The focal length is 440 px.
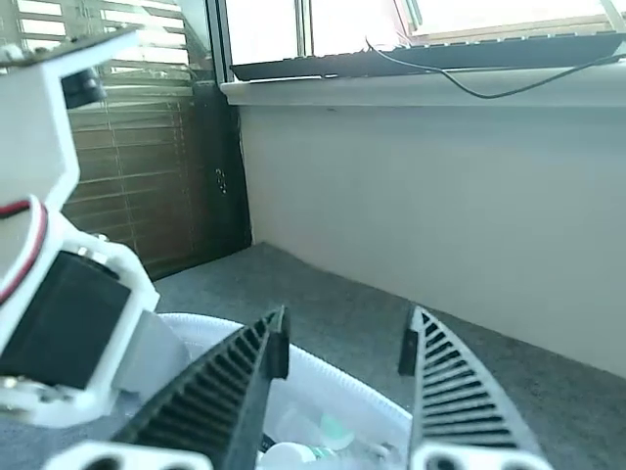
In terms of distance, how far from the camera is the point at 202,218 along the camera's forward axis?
2.389 ft

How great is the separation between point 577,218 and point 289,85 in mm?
373

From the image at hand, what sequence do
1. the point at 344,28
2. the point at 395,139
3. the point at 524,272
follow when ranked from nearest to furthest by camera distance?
the point at 524,272, the point at 395,139, the point at 344,28

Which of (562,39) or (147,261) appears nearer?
(562,39)

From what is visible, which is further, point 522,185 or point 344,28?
point 344,28

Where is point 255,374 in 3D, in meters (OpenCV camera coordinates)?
(-0.016, 0.032, 0.100)

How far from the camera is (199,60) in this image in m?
0.68

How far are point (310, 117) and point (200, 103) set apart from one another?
7.80 inches

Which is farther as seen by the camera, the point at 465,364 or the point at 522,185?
the point at 522,185

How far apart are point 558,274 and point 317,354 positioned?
0.25m

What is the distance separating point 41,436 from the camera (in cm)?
37.7

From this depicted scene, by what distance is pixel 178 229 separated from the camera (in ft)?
2.32

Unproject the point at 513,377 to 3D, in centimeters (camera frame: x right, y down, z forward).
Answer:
(17.6, 13.2, 41.3)

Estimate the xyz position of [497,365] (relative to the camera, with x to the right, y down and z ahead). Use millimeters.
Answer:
(168, 126, 430)

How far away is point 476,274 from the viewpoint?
0.48 m

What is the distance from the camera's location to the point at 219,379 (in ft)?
0.32

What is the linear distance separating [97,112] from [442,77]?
465mm

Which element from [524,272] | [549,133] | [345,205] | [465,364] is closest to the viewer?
[465,364]

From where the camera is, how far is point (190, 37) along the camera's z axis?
0.66 meters

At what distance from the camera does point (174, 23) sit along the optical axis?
25.57 inches

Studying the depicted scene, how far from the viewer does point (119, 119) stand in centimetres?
62.5

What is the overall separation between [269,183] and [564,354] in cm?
47.9
